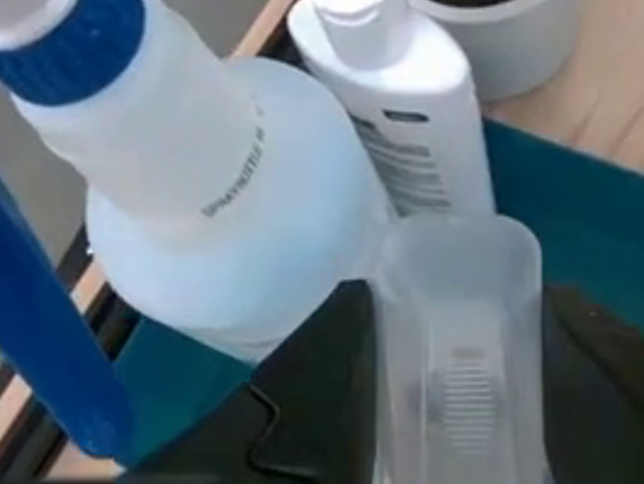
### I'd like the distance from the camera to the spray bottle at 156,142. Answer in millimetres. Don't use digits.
one hundred seventy-five millimetres

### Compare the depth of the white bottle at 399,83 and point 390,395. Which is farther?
the white bottle at 399,83

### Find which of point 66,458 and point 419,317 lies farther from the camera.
point 66,458

